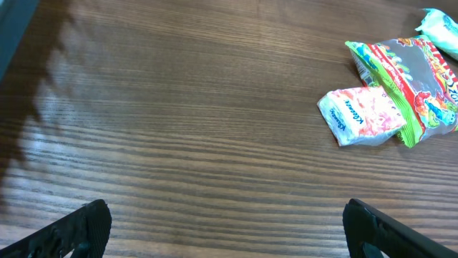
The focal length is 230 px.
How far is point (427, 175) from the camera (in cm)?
25.2
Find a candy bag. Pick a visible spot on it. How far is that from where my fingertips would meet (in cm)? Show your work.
Where the fingertips would meet: pixel (227, 211), depth: about 9.5 cm
Candy bag: pixel (401, 64), depth: about 25.5 cm
Forward = object depth - fingertip depth = 25.5 - 9.5 = 16.0 cm
Right of the fingertips: about 19.1 cm
Down from the fingertips: about -10.6 cm
Straight-line distance = sqrt(forward^2 + right^2 + down^2) = sqrt(16.0^2 + 19.1^2 + (-10.6)^2) = 27.1 cm
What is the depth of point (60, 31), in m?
0.23
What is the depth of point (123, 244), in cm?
16.9
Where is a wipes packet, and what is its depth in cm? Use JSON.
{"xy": [439, 27], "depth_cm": 32.8}
